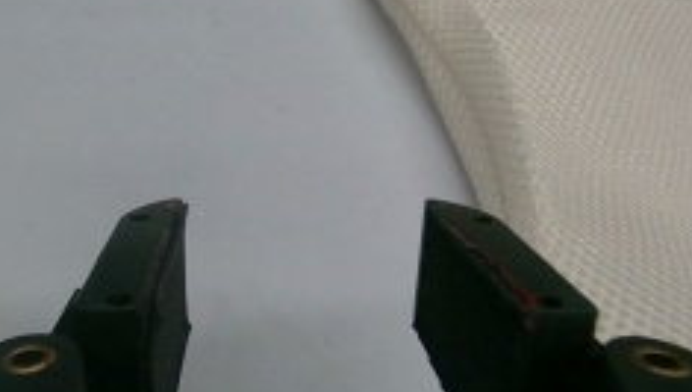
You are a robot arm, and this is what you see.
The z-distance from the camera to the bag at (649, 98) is 272 millimeters.
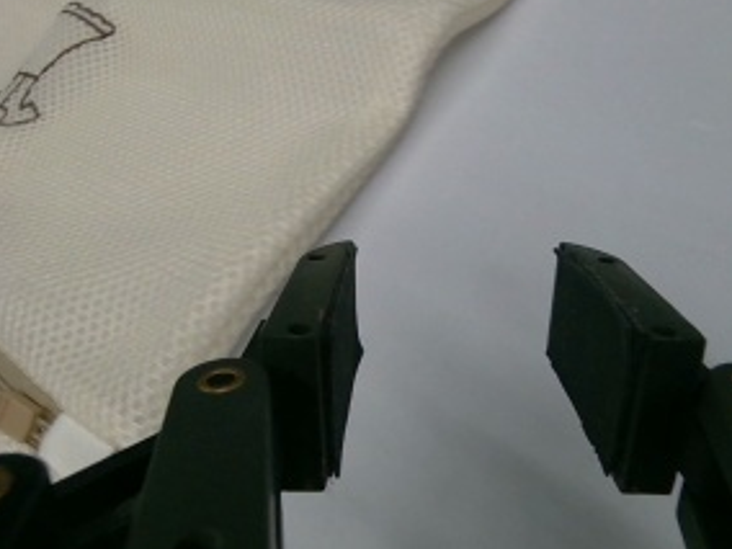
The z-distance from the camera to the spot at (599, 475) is 127 millimeters.
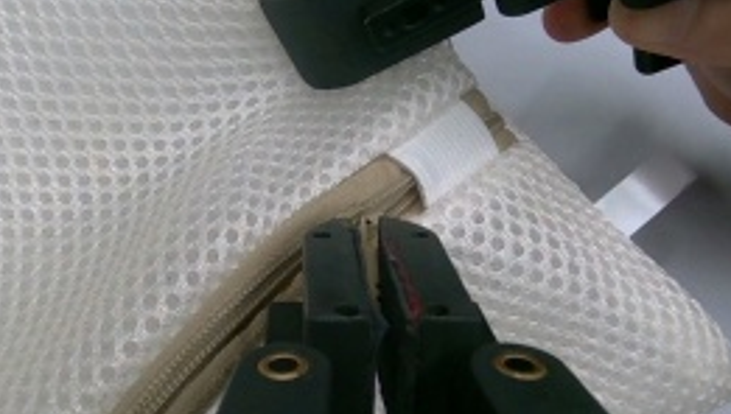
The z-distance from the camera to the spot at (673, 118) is 249 millimeters.
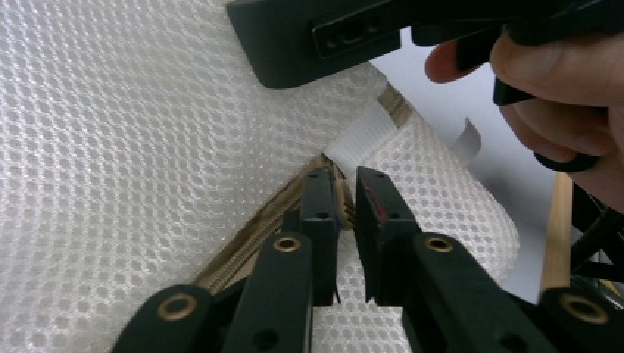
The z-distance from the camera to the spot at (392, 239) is 71 millimeters.
